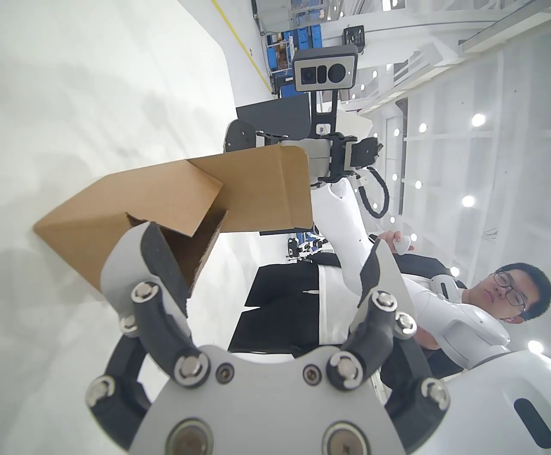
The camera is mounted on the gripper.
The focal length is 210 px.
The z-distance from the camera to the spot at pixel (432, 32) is 4.4 m.
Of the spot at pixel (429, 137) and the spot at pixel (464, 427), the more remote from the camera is the spot at pixel (429, 137).
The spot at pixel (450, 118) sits 4.6 m from the camera.
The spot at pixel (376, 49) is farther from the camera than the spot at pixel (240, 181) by 4.9 m.
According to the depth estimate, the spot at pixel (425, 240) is 5.4 m from the camera.
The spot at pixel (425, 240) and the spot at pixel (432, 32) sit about 5.1 m from each other.
